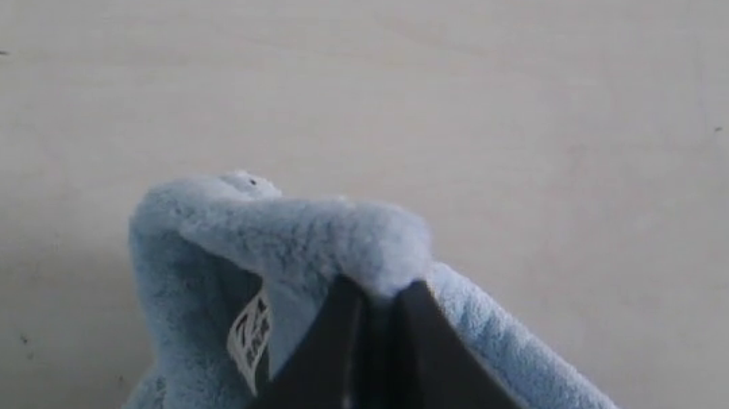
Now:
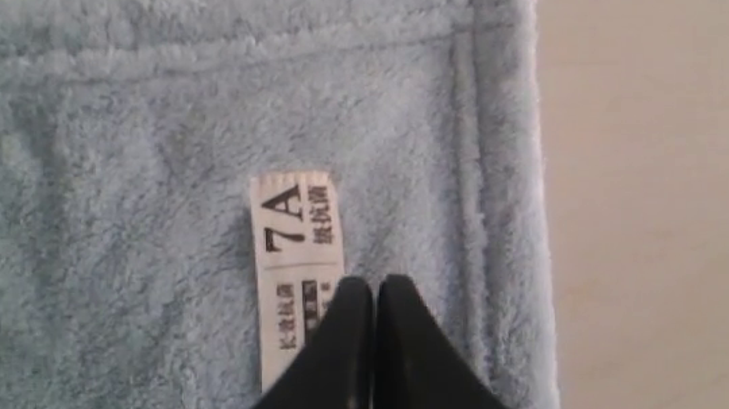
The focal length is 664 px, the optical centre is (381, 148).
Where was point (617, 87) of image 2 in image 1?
out of view
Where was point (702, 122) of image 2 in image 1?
out of view
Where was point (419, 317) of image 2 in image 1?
on the gripper
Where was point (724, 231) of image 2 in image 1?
out of view
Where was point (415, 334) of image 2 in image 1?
on the gripper
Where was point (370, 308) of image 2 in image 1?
on the gripper
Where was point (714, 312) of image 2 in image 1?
out of view
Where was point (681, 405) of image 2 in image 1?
out of view
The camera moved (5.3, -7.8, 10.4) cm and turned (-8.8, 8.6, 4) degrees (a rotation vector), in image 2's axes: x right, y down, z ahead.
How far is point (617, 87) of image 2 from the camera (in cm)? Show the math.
Same point in image 1: out of view, so can't triangulate
Estimated depth ≈ 17.2 cm
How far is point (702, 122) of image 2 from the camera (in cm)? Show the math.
Same point in image 1: out of view, so can't triangulate
Estimated depth ≈ 17.5 cm
